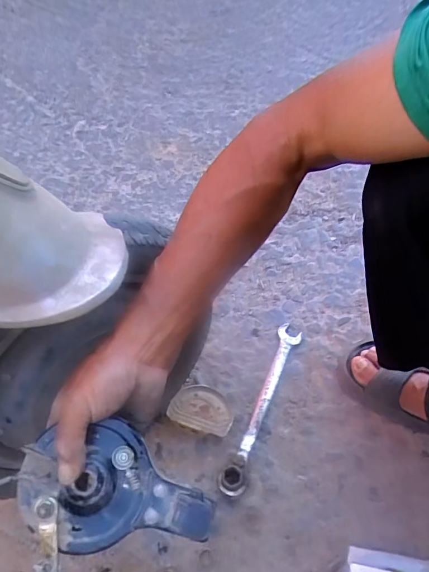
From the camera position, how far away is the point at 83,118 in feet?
3.414

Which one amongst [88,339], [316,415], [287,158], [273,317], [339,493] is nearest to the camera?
[287,158]

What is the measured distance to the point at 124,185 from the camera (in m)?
0.916

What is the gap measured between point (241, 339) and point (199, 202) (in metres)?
0.354

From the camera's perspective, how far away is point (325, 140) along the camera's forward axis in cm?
31.8

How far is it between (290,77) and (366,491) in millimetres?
1054

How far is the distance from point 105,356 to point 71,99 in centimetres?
95.0

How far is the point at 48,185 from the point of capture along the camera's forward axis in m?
0.917

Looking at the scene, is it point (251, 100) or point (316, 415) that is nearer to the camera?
point (316, 415)

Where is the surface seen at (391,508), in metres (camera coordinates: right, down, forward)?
(0.225, 0.283, 0.523)

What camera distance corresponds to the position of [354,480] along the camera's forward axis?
0.544m

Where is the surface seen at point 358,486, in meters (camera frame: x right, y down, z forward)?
(0.190, 0.263, 0.540)

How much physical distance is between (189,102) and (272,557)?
1045mm

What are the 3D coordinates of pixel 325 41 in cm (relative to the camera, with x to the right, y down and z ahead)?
(33.7, -74.3, 124.8)

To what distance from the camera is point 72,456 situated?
314mm

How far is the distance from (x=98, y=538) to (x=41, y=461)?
0.246ft

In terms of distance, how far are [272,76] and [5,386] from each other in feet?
3.525

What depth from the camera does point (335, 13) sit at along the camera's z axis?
1.401m

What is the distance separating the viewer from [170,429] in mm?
598

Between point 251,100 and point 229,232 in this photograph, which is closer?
point 229,232

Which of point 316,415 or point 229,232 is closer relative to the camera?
point 229,232

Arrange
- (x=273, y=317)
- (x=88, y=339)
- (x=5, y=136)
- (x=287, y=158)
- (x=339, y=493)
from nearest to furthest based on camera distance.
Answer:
(x=287, y=158), (x=88, y=339), (x=339, y=493), (x=273, y=317), (x=5, y=136)

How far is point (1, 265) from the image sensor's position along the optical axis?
27.4 cm
